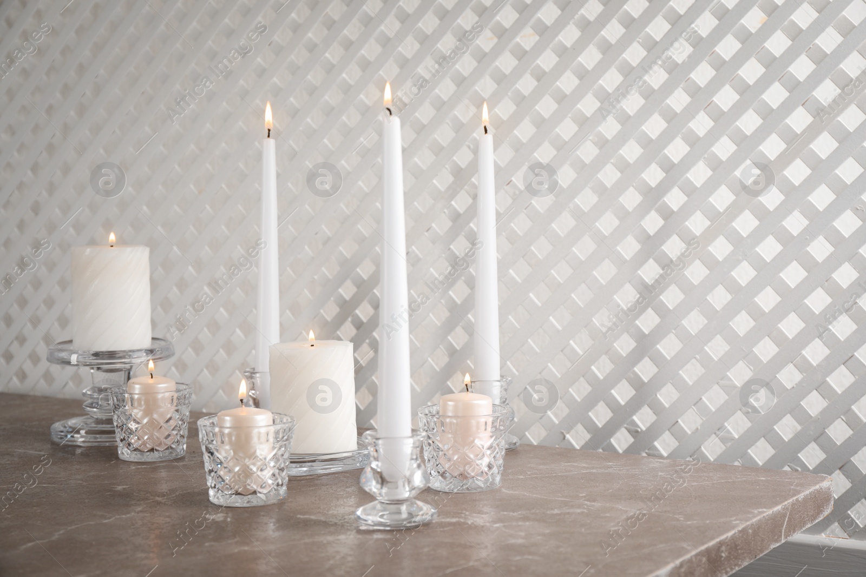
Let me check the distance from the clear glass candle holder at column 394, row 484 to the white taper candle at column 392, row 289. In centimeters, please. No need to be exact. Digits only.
15
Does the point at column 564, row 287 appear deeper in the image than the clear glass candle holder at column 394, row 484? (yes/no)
Yes.
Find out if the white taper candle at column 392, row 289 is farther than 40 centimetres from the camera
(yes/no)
Yes.
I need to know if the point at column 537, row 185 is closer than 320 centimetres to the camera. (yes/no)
Yes.
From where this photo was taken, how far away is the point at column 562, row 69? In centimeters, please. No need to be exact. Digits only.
132
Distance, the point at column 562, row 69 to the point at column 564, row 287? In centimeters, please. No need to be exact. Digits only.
23
